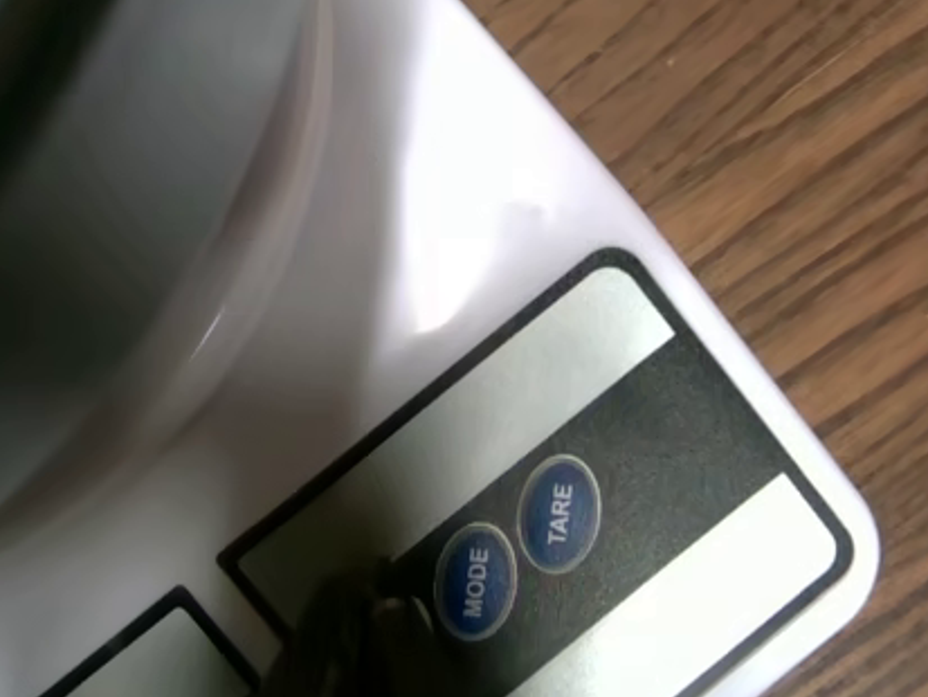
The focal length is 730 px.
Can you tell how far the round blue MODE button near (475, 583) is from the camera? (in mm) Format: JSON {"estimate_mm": 97}
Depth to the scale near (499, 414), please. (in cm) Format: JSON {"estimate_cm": 9.6}
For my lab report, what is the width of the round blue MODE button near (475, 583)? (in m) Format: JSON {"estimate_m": 0.010}
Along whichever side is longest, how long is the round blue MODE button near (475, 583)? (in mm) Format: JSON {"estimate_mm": 15}
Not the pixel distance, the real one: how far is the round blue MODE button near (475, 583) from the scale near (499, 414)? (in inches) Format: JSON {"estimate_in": 0.9}
